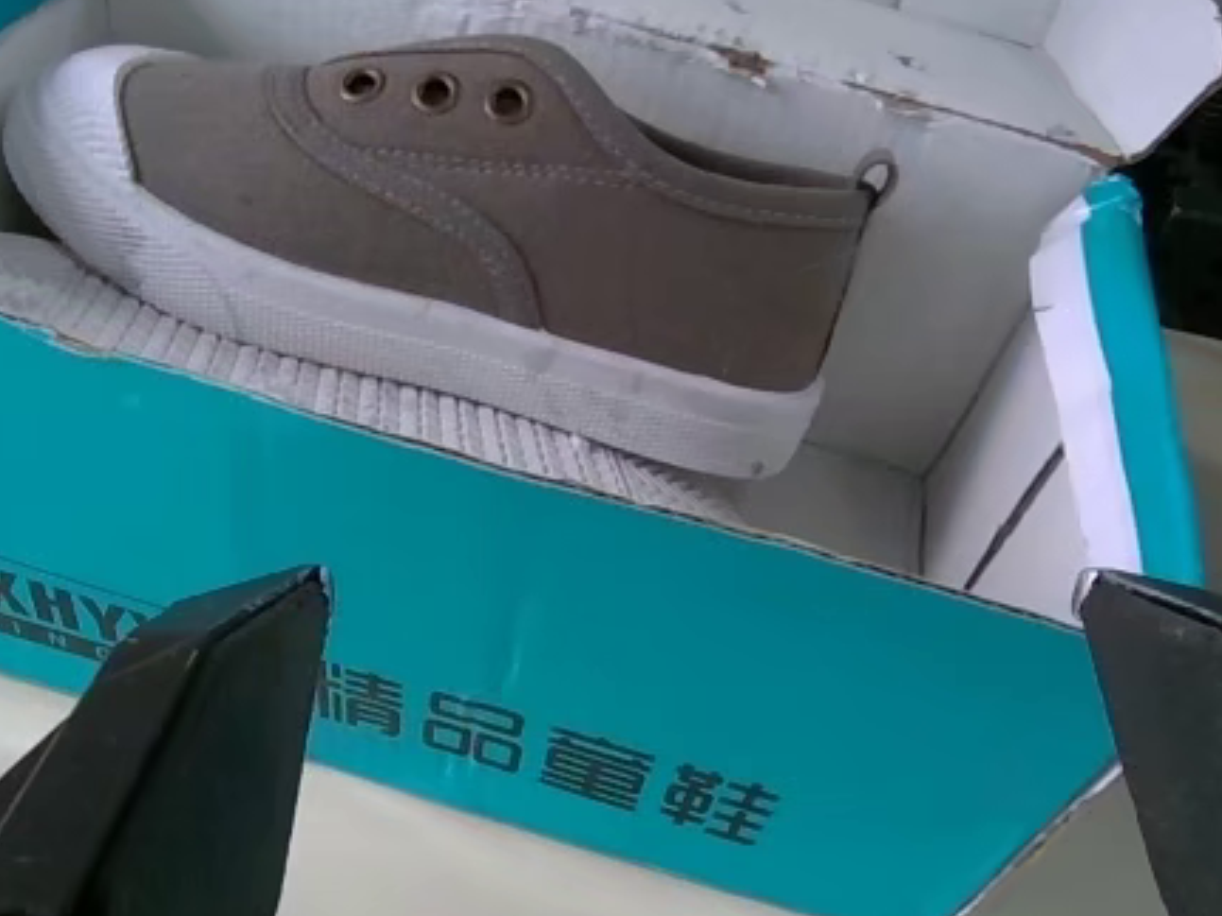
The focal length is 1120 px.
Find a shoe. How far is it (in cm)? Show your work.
Position in the image: (435, 216)
Opposite edges: (26, 89), (834, 317)
Size in pixels = √((834 − 26)² + (317 − 89)²) = 840 px
True size ≈ 14.7 cm
Depth = focal length × true size / size in pixels = 1120 × 14.7 / 840 = 19.6 cm
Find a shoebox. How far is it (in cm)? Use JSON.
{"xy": [820, 704], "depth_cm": 14.6}
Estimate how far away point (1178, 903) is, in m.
0.088
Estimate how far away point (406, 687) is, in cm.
16.5
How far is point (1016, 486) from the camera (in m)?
0.202
